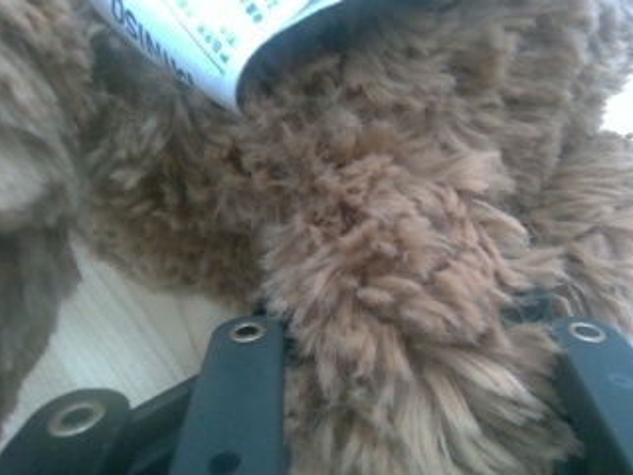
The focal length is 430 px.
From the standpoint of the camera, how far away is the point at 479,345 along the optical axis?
0.072 m

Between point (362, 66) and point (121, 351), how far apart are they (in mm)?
109

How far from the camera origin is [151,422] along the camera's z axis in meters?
0.063

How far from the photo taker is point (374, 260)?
0.078 meters

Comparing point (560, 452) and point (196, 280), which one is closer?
point (560, 452)

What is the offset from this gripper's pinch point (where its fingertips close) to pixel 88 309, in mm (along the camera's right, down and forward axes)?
(-91, 17, 33)

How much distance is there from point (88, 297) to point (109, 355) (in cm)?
2.0

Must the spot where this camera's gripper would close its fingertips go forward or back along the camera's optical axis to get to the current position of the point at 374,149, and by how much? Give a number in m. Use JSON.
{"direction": "back", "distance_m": 0.030}

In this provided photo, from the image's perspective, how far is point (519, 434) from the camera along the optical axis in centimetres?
6.7

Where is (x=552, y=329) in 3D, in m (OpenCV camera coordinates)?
(0.041, 0.016, 0.070)

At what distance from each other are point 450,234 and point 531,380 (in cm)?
2.8

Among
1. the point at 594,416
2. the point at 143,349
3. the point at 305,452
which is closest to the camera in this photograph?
the point at 594,416

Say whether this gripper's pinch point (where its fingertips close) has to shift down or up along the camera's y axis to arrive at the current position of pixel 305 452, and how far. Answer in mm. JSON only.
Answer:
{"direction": "down", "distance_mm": 31}

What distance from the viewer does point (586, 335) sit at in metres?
0.069

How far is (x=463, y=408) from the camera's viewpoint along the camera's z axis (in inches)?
2.75

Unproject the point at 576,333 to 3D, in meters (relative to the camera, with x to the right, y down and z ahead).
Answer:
(0.044, 0.016, 0.069)

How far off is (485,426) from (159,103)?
0.087 m

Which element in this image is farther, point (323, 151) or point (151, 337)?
point (151, 337)

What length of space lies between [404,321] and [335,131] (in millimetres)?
38

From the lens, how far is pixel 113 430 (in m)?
0.059

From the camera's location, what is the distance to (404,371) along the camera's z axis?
0.236ft

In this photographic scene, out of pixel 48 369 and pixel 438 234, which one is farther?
pixel 48 369

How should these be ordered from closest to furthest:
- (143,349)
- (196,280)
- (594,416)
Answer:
(594,416), (196,280), (143,349)

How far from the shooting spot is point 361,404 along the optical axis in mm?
73

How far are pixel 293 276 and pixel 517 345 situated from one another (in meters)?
0.041

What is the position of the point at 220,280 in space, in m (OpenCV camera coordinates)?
(-0.022, 0.010, 0.101)

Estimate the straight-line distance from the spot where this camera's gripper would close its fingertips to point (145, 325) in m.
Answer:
0.080
